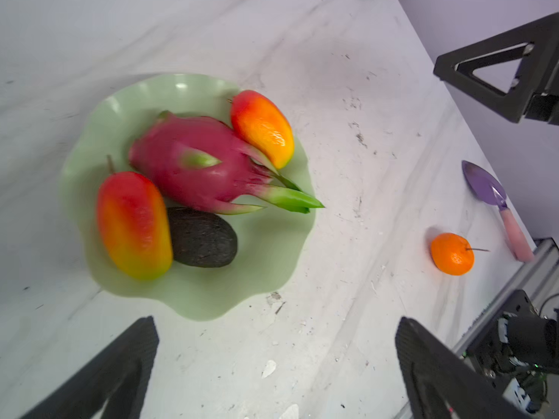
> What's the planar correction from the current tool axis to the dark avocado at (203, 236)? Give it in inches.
2.7 inches left; 2.1 inches down
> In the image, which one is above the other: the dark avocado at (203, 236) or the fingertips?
the dark avocado at (203, 236)
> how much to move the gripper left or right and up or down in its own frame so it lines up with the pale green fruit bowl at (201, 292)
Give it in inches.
2.7 inches left; 3.6 inches down
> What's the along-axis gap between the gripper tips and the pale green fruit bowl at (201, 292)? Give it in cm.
about 10.5 centimeters
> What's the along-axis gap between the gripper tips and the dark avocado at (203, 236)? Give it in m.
about 0.131 meters
